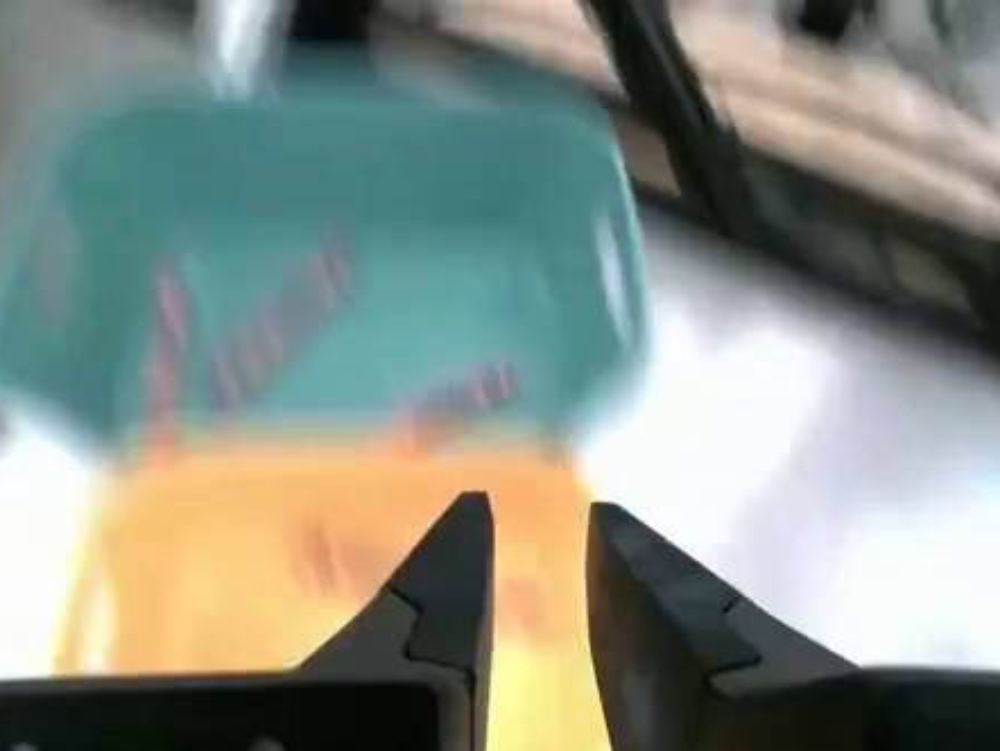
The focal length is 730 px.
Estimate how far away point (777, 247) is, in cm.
32.7
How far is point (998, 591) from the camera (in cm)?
28.2
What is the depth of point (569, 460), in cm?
22.3
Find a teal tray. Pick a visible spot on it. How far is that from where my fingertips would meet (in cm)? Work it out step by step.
Where the fingertips would meet: at (541, 532), depth ≈ 10.9 cm
Teal tray: at (471, 204), depth ≈ 31.1 cm
Ahead = object depth - fingertip depth = 31.1 - 10.9 = 20.2 cm
Right of the fingertips ≈ -1.0 cm
Down from the fingertips ≈ -10.5 cm
Straight-line distance = √(ahead² + right² + down²) = √(20.2² + (-1.0)² + (-10.5)²) = 22.8 cm
